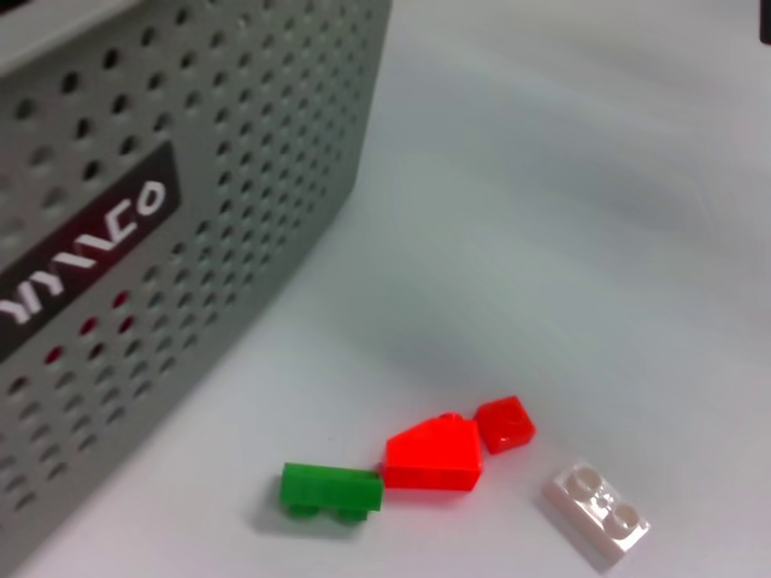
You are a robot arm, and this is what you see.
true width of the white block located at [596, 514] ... 18 millimetres
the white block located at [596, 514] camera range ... 238 millimetres
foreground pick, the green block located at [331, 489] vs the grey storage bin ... the grey storage bin
